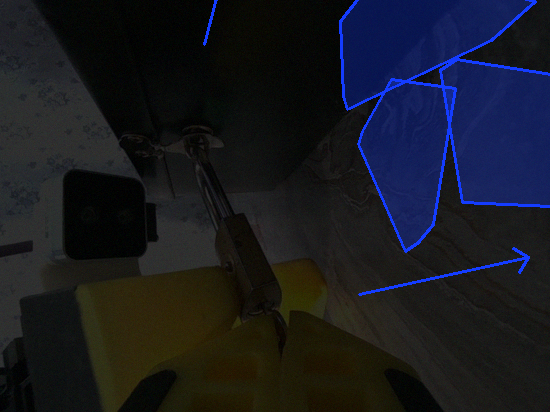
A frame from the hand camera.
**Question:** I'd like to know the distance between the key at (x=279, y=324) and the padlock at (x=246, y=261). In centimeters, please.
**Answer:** 2.5 cm

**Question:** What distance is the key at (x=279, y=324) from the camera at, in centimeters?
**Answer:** 8.5 cm

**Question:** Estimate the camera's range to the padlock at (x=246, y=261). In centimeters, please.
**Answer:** 10.3 cm

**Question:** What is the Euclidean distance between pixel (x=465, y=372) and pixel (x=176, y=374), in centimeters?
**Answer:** 6.5 cm

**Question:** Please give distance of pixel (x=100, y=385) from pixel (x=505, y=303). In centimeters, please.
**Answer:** 8.9 cm

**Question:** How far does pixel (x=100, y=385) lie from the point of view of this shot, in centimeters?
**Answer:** 7.6 cm

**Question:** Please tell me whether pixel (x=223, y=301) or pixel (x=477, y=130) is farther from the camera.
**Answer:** Pixel (x=223, y=301)

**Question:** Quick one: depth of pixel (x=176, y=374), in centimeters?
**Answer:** 6.3 cm

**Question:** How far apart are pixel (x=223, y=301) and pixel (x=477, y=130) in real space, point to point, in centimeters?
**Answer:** 7.7 cm

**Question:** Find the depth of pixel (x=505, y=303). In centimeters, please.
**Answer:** 6.6 cm

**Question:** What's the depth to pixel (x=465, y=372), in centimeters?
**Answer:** 7.8 cm

